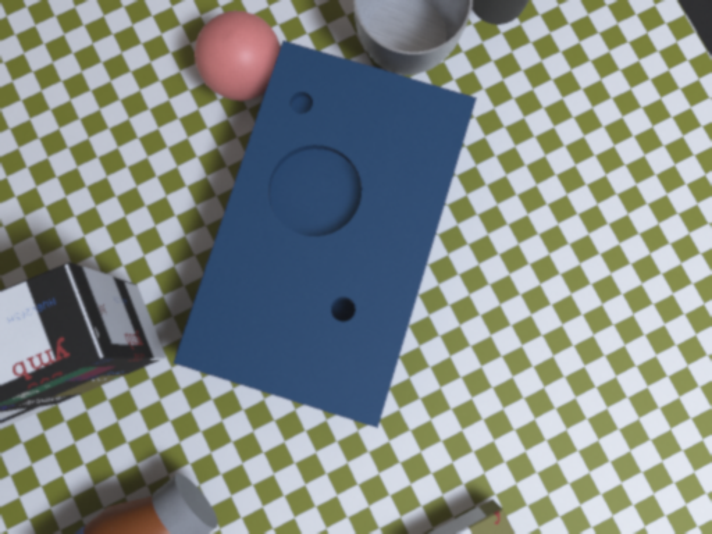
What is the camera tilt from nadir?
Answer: 7°
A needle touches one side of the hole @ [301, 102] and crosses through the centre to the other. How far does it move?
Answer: 1.1 cm
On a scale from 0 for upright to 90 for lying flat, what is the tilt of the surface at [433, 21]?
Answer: 89°
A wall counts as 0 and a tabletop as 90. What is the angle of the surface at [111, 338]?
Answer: 0°
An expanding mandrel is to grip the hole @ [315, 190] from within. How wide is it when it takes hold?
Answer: 4.4 cm
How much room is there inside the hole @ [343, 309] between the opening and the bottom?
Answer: 1.6 cm
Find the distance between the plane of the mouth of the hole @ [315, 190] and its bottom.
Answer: 0.7 cm
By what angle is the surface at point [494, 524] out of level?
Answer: 1°
